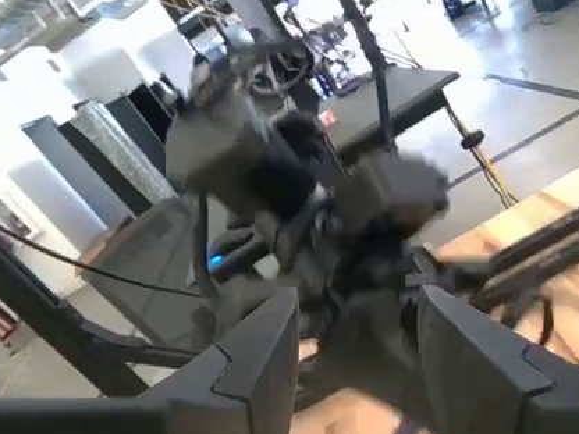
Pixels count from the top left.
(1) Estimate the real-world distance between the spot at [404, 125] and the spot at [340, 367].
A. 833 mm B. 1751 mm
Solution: A. 833 mm
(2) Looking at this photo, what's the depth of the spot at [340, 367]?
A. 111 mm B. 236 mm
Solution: B. 236 mm
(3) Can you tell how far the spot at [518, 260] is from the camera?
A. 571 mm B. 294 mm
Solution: A. 571 mm
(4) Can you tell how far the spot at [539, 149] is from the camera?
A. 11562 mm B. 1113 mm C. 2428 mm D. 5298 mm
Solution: C. 2428 mm
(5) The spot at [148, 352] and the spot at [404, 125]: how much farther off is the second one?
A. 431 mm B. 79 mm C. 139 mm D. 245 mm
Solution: A. 431 mm
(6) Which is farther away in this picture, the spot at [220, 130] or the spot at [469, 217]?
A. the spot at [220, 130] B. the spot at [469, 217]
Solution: B. the spot at [469, 217]
